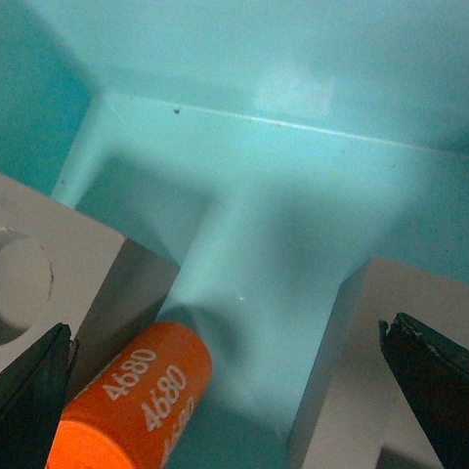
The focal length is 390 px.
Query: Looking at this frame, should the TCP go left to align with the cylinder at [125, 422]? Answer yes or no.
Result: yes
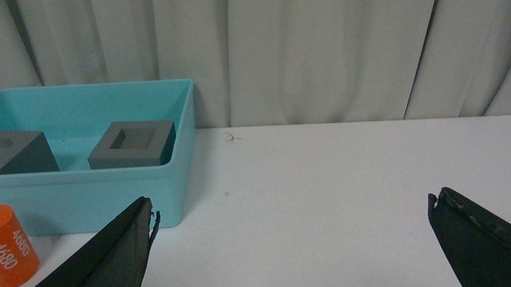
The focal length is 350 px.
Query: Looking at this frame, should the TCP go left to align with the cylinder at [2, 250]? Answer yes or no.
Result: yes
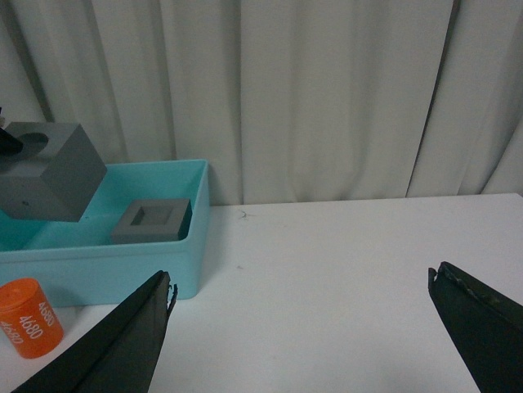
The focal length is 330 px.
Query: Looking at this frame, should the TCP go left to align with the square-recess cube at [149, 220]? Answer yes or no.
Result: yes
